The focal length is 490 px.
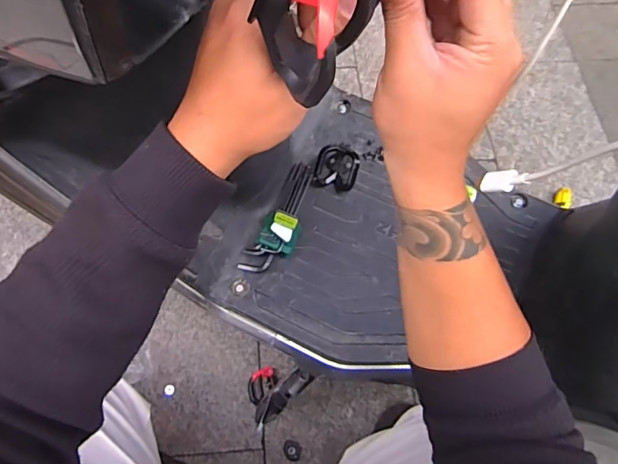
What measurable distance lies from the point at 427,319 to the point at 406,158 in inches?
5.10

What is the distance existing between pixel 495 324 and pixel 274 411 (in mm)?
553

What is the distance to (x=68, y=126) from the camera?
0.484 meters

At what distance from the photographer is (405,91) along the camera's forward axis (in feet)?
0.964

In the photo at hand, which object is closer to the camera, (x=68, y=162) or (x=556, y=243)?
(x=68, y=162)

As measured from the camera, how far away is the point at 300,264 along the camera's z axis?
68.4 cm

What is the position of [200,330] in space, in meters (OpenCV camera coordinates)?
(-0.223, 0.202, 0.989)

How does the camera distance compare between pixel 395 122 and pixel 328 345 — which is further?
pixel 328 345

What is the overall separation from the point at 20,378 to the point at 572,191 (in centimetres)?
124.2

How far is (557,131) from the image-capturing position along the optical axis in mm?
1257

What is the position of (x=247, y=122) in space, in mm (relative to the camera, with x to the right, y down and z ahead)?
(-37, -66, 288)

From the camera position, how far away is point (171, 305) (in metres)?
1.003

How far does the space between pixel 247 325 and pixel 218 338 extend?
35.4 centimetres

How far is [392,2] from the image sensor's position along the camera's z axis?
283mm

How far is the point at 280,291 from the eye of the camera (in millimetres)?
663

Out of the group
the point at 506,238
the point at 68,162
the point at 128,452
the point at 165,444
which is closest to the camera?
the point at 68,162

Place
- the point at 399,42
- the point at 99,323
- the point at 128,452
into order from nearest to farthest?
the point at 399,42
the point at 99,323
the point at 128,452

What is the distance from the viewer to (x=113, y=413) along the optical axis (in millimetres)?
649

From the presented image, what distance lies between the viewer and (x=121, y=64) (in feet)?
0.875

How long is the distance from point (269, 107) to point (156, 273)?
0.142 metres

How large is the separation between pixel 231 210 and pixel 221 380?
43.2 centimetres

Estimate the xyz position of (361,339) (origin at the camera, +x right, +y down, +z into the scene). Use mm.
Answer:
(68, 140, 644)

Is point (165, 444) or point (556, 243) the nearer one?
point (556, 243)
